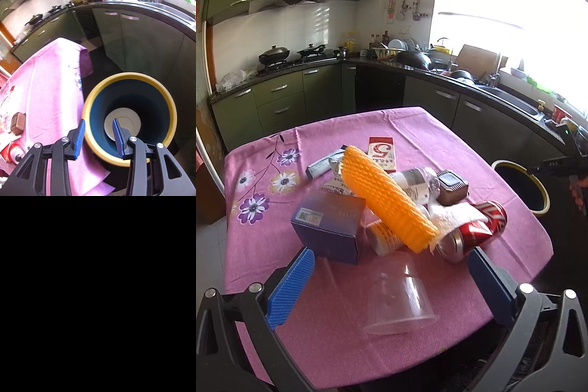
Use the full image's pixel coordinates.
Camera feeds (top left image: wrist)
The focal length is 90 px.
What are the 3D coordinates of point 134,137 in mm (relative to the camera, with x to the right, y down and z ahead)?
(35, 37, 79)

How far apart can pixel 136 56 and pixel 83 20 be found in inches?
38.00

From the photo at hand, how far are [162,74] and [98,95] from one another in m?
0.409

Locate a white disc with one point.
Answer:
[127,117]

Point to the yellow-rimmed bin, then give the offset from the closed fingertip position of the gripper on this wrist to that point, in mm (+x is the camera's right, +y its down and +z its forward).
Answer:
(128, 75), offset (82, -99, 107)

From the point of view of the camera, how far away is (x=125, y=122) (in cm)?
32.8

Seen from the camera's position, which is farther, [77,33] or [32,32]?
[77,33]

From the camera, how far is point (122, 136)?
0.276 ft

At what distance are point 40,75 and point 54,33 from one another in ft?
4.978

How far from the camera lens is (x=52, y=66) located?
26.9 centimetres

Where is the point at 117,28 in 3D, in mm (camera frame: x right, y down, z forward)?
(139, -488, 514)

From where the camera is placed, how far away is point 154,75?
491 millimetres

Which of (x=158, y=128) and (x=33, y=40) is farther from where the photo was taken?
(x=33, y=40)

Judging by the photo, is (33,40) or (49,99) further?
(33,40)

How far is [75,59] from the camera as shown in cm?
32.6

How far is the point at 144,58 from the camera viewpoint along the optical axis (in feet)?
1.585

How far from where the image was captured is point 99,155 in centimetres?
16.7

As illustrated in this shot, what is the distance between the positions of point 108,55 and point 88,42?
2.228ft

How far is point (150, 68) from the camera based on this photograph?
0.494 meters
